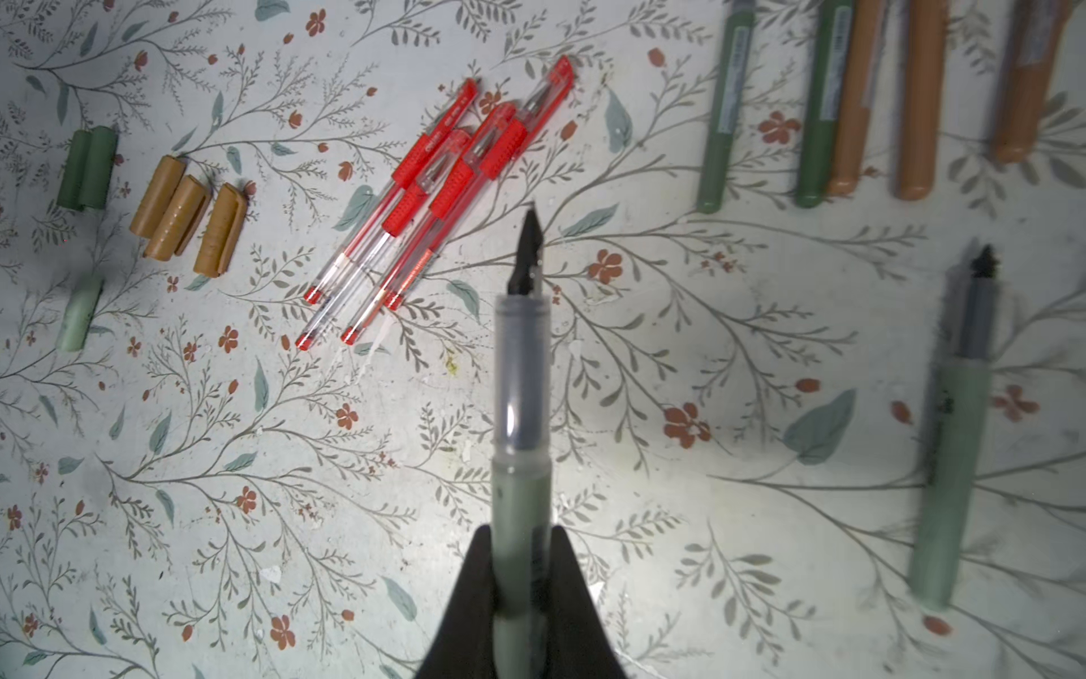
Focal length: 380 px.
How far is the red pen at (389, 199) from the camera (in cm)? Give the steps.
Physical size ≈ 14.7 cm
Endpoints: (315, 303), (474, 81)
Apparent size = sqrt((474 - 315)^2 + (303 - 81)^2) = 273 px
Distance from the camera = focal length * physical size / apparent size = 380 * 14.7 / 273 = 20.5 cm
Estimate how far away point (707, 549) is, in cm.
16.0
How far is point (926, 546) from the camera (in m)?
0.135
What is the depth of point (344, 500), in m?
0.214
